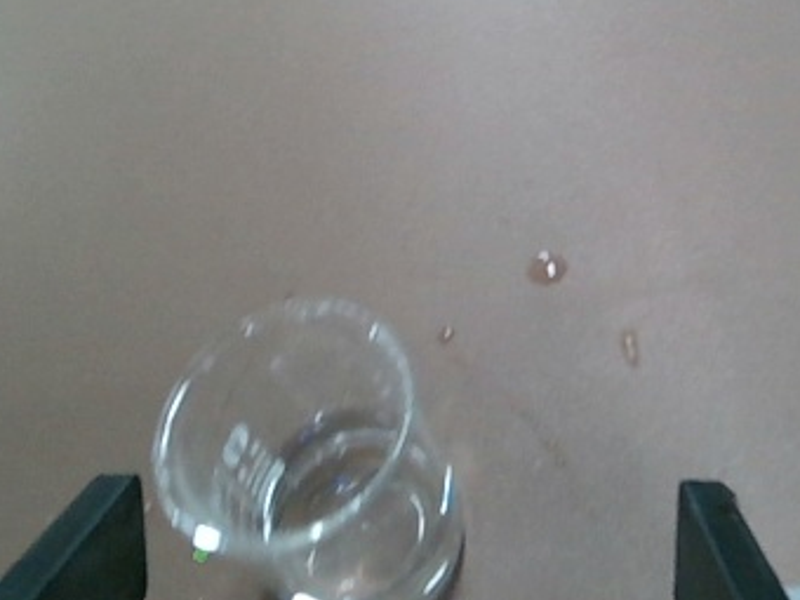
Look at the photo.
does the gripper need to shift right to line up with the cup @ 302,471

Nope

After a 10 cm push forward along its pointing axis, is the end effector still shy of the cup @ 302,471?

Nope

